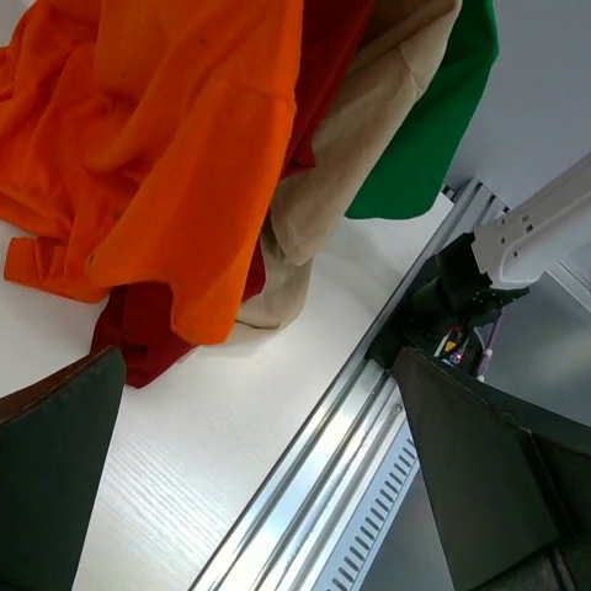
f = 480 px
The orange garment near x=75, y=136 is located 436 mm from the end effector's fingertips.
